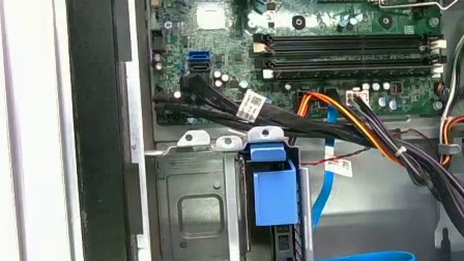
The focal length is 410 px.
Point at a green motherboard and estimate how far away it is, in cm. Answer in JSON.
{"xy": [310, 10], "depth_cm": 34.3}
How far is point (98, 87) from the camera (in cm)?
17.3
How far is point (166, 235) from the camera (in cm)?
34.5
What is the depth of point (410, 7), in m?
0.35
